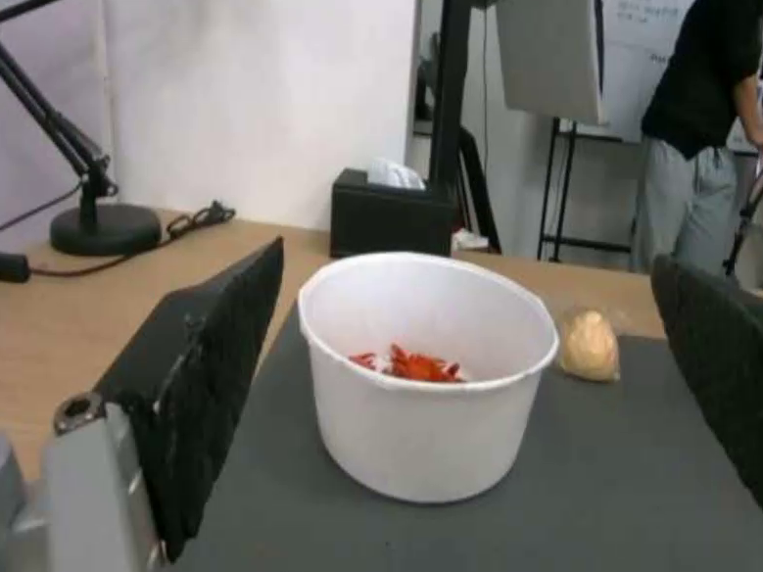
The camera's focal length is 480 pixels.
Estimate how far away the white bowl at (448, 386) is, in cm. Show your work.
Real size ~ 18.4 cm
Edge pixels: (302, 331), (527, 417)
Size in the image = sqrt((527 - 302)**2 + (417 - 331)**2) = 241 px
Distance = focal length * real size / size in the image = 480 * 18.4 / 241 = 36.6 cm
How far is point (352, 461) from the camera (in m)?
0.373
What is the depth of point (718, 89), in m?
2.028
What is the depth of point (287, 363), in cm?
51.2
